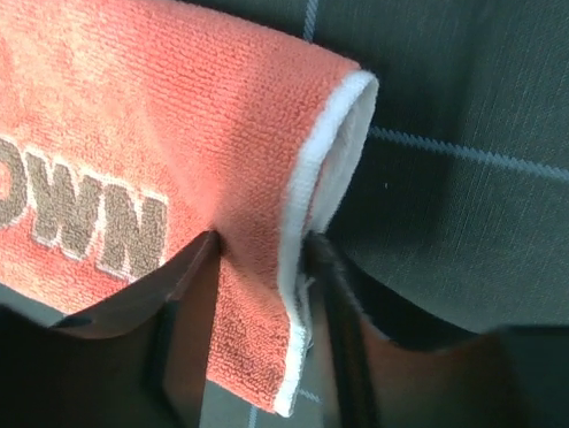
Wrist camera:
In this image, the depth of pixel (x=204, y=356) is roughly 4.8 in.
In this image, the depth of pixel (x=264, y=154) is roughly 4.7 in.
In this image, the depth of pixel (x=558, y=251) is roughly 4.9 in.
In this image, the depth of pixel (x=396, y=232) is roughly 5.5 in.
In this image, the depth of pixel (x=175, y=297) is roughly 3.6 in.
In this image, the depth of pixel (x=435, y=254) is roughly 5.4 in.
